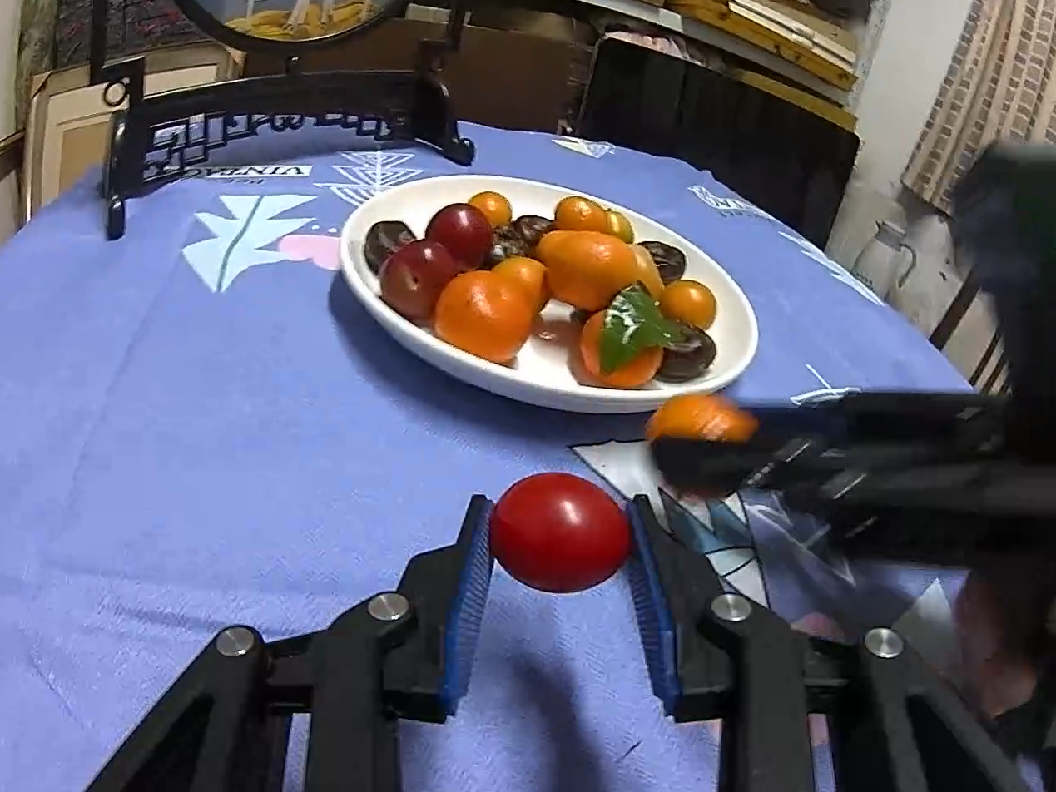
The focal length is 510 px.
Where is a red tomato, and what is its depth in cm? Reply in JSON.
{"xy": [558, 532], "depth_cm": 10.4}
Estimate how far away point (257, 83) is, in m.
0.36
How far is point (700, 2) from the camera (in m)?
1.07
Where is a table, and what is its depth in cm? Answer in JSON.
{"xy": [150, 420], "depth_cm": 17.1}
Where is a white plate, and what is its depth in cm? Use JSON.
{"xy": [726, 341], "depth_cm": 30.0}
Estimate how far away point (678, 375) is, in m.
0.27
